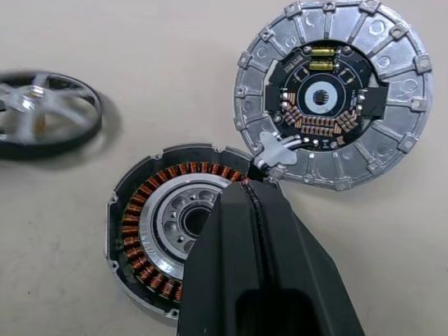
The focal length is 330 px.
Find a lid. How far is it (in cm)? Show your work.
Pixel: (334, 89)
Opposite edges: (234, 93), (431, 93)
Span in pixels = 431 - 234 = 197 px
Real span ≈ 8.9 cm
Depth = focal length × real span / span in pixels = 330 × 8.9 / 197 = 14.9 cm
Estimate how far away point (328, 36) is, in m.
0.151
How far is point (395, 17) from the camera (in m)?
0.137
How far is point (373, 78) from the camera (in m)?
0.149
